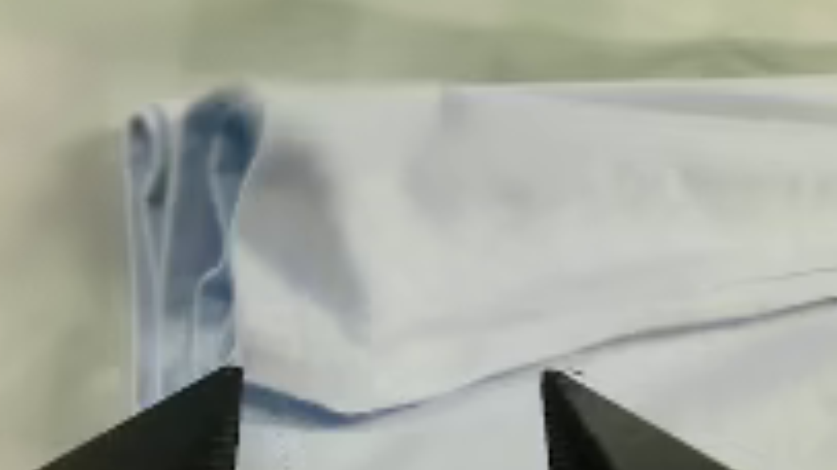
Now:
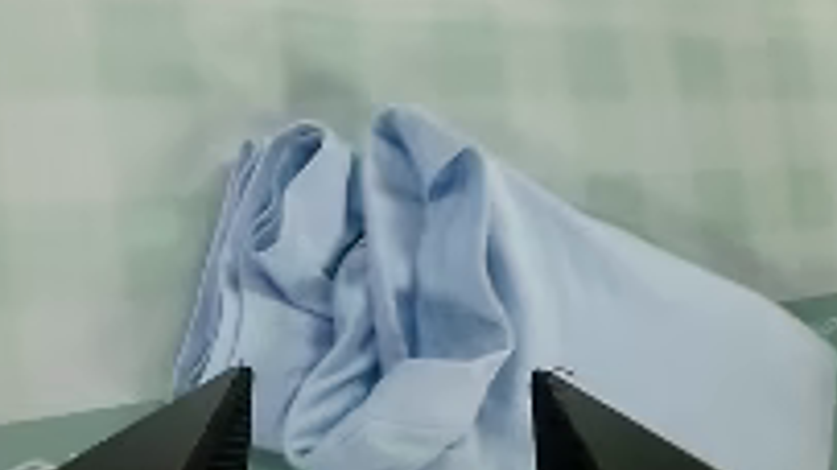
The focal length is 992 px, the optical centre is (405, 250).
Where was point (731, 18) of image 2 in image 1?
out of view
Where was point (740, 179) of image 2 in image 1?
out of view
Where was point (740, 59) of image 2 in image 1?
out of view
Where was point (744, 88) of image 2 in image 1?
out of view
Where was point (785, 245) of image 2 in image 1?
out of view
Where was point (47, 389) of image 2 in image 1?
out of view
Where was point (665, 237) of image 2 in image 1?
out of view
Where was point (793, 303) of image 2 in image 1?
out of view
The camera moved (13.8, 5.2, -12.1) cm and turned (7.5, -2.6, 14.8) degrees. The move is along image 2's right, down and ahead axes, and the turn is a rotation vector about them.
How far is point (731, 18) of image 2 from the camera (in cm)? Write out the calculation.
In image 1: out of view, so can't triangulate
Estimated depth ≈ 55.8 cm
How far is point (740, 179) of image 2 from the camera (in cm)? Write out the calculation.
In image 1: out of view, so can't triangulate
Estimated depth ≈ 54.5 cm
